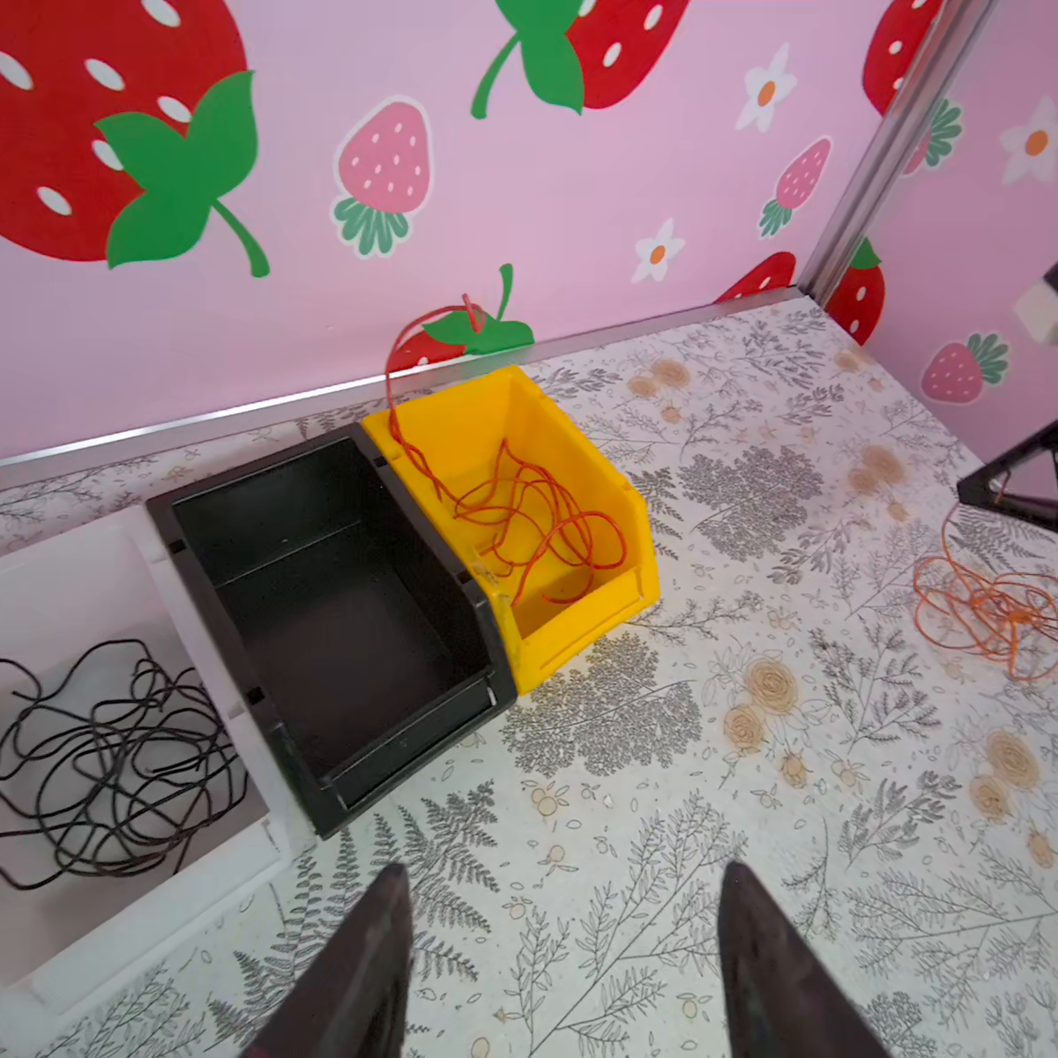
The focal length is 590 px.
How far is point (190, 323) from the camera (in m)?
0.41
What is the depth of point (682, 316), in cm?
66.3
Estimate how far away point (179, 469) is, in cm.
41.2
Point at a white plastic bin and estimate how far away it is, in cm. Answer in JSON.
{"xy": [38, 953], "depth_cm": 24.9}
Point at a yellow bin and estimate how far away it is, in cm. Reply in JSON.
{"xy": [455, 424], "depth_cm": 41.0}
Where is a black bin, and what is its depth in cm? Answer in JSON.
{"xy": [338, 600], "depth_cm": 38.3}
